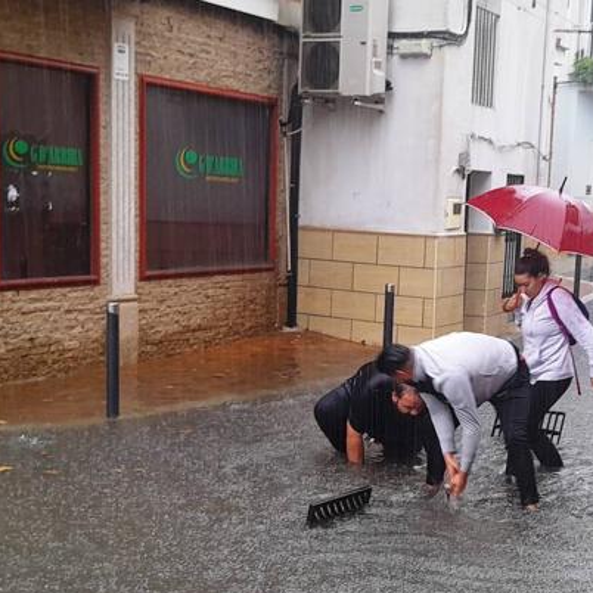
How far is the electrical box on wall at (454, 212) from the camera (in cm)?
1253.9
